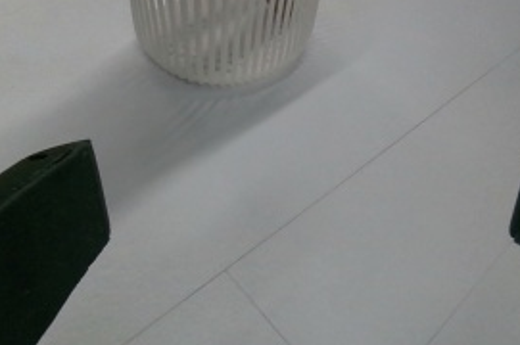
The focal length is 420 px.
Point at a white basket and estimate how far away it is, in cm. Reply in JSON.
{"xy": [225, 16], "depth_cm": 22.1}
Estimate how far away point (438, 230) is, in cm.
24.3
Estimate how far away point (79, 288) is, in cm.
19.1
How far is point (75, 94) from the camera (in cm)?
25.2
